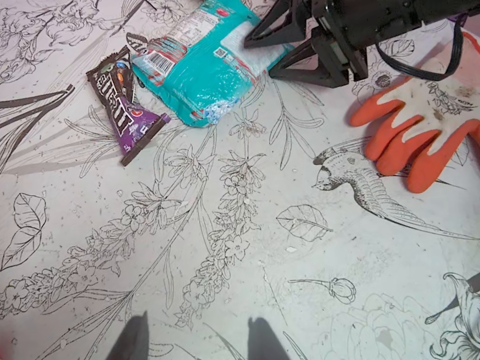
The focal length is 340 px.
For someone opposite the camera, to bring the teal packet at pixel (197, 68) closer to the orange glove, should I say move it to your right or left?
(A) right (B) left
(B) left

Assuming the lens faces north, is the orange glove west or east of the teal packet at pixel (197, 68)?
(A) east (B) west
(A) east

